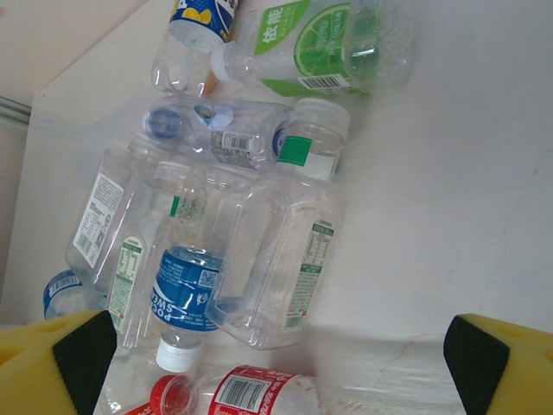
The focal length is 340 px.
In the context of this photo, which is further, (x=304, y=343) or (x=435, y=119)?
(x=304, y=343)

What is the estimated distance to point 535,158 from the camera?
184mm

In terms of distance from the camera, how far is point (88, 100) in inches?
20.94

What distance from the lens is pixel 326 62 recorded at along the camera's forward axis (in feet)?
0.706

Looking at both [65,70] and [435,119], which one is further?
[65,70]

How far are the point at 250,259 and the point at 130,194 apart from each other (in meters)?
0.168

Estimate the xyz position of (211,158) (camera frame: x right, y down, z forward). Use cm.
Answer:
(-5.2, -4.0, 27.8)

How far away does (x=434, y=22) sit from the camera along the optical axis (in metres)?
0.231

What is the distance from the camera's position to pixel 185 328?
245 millimetres

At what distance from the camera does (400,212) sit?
0.221 metres

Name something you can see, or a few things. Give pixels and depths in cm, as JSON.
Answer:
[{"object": "red-labelled bottle", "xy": [251, 393], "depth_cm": 20.0}]

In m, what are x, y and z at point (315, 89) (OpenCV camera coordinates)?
(0.030, -0.087, 0.250)

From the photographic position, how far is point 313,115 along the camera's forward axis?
8.76 inches

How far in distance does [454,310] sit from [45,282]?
1.788 ft

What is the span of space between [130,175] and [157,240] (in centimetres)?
8.2

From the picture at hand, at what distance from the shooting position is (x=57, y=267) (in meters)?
0.487

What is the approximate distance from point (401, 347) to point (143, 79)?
42.9 cm

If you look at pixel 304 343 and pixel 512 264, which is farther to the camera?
pixel 304 343
